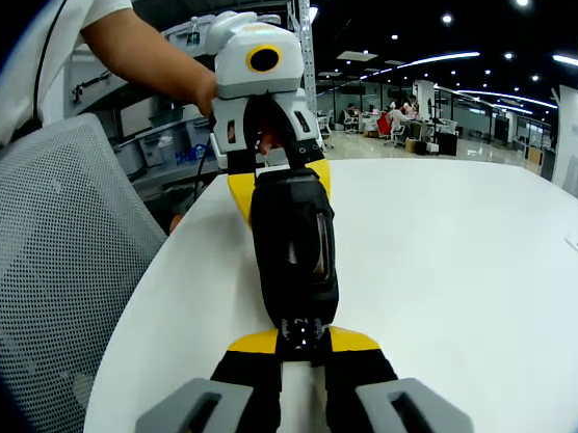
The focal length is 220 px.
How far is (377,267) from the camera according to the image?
0.549 feet

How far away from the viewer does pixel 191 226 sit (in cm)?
27.0

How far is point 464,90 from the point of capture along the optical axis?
152.85 inches

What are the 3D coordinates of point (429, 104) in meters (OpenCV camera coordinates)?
(3.477, -2.908, 4.188)

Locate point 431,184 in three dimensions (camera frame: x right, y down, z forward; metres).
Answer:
(0.252, -0.060, 0.329)

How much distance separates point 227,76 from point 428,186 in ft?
1.127

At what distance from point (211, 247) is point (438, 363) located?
0.222 metres

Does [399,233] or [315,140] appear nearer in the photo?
[315,140]

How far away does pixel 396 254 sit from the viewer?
178 millimetres

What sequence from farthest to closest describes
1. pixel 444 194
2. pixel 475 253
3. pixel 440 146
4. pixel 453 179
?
pixel 440 146
pixel 453 179
pixel 444 194
pixel 475 253

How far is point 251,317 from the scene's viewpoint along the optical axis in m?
0.138

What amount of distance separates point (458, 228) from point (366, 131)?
17.935 feet

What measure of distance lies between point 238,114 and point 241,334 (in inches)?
6.87

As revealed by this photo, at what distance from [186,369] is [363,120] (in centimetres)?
585.3

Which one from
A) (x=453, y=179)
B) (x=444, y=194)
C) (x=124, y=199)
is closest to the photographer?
(x=124, y=199)

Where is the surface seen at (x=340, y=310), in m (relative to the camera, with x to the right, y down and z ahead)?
(0.034, 0.063, 0.134)

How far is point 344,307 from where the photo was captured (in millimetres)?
136

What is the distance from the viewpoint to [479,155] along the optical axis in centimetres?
329.7

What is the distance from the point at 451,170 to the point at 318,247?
48.4 centimetres

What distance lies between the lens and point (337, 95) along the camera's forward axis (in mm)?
5220

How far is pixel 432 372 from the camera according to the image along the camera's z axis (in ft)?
0.259

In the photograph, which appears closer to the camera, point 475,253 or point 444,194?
point 475,253
